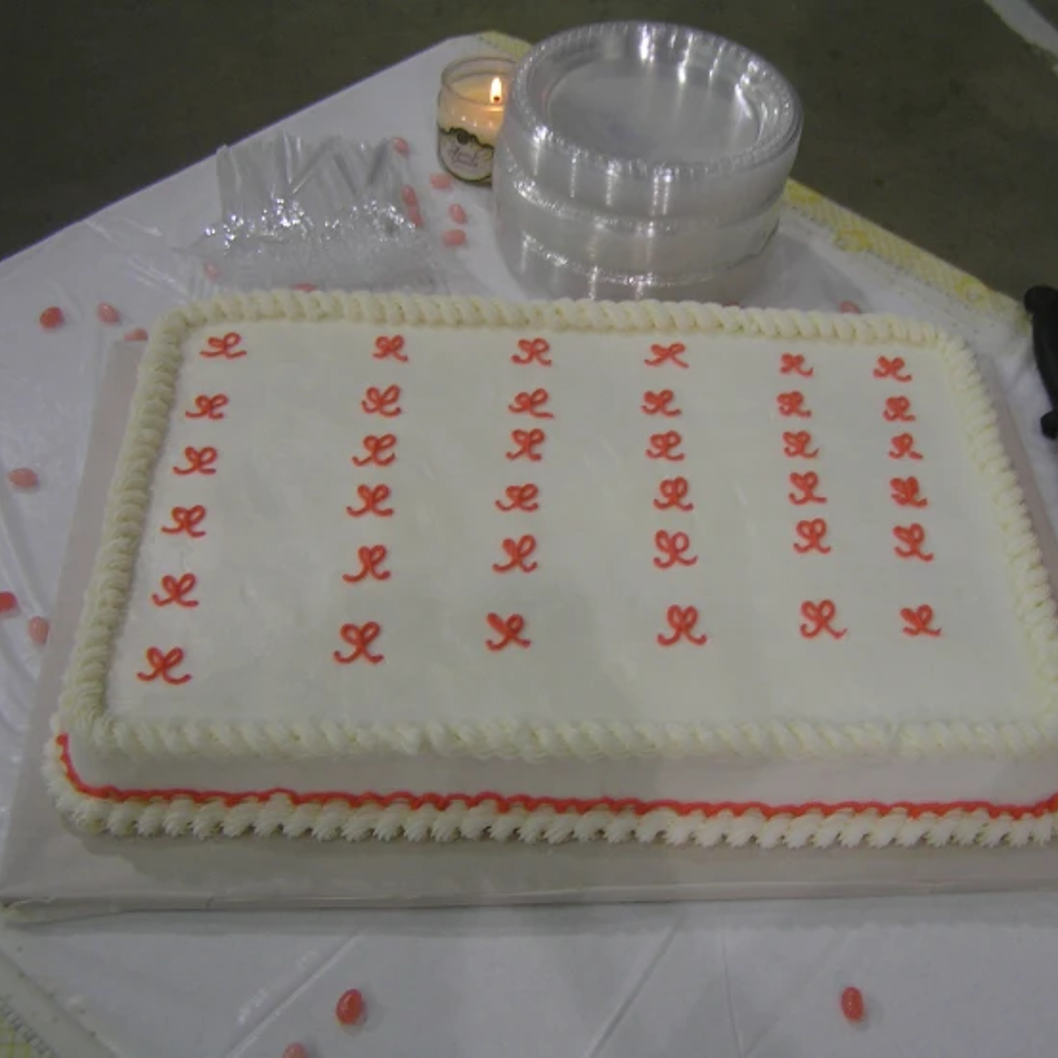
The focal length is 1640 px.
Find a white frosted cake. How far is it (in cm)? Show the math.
Position in the image: (567, 584)
Edges: (100, 569), (1049, 599)
Apparent span = sqrt((1049 - 100)**2 + (599 - 569)**2) = 949 px
Real span ~ 42.0 cm
Distance = focal length * real span / apparent span = 1640 * 42.0 / 949 = 72.6 cm
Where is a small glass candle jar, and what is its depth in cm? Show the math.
Position in the image: (471, 115)
Edges: (463, 180), (481, 58)
Apparent span = sqrt((481 - 463)**2 + (180 - 58)**2) = 123 px
Real span ~ 7.4 cm
Distance = focal length * real span / apparent span = 1640 * 7.4 / 123 = 98.7 cm
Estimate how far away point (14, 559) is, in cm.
78.5
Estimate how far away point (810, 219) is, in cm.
101.2
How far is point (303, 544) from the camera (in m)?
0.726
